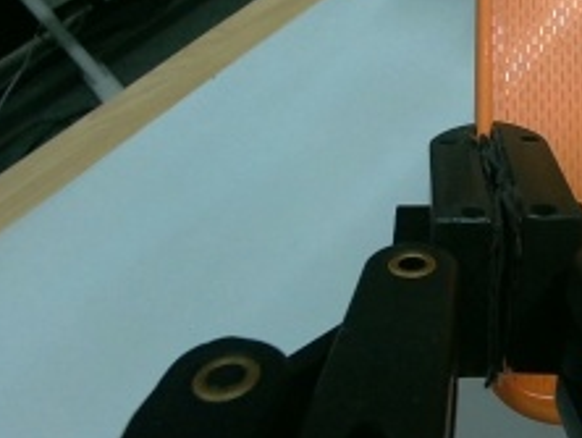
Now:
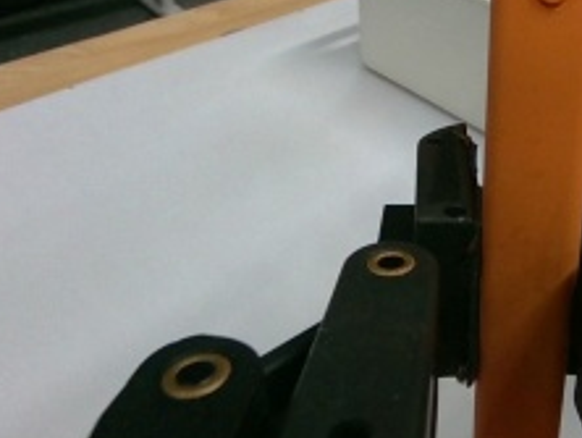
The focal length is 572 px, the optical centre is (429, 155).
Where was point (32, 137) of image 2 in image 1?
[191, 134]
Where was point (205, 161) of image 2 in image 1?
[337, 130]
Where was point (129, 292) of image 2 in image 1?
[287, 275]
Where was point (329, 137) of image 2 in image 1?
[452, 81]
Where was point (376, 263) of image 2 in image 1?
on the gripper
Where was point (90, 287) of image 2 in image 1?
[255, 274]
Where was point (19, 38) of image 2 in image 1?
[197, 10]
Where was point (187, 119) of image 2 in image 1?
[315, 88]
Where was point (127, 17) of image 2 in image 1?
out of view
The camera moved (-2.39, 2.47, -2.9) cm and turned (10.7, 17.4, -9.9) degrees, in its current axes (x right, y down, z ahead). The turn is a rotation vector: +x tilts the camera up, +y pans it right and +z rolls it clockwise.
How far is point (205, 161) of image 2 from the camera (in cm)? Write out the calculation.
In image 1: (337, 130)
Lens distortion: small
Corrected for the turn = (337, 130) rotated by (-10.7, -17.4, 9.9) degrees = (139, 207)
Disparity in x = 139 − 205 = -66 px
Pixels from centre = 139 − 429 = -290 px
Depth = (focal length × move right − pixels from centre × move ahead) / disparity = (572 × (-2.39) − (-290) × (-2.9)) / (-66) = (-1367.08 − 841) / (-66) = -2208.08 / (-66) = 33.5 cm
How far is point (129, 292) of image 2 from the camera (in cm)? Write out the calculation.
In image 1: (287, 275)
Lens distortion: small
Corrected for the turn = (287, 275) rotated by (-10.7, -17.4, 9.9) degrees = (30, 370)
Disparity in x = 30 − 129 = -99 px
Pixels from centre = 30 − 429 = -399 px
Depth = (focal length × move right − pixels from centre × move ahead) / disparity = (572 × (-2.39) − (-399) × (-2.9)) / (-99) = (-1367.08 − 1157.1) / (-99) = -2524.18 / (-99) = 25.5 cm
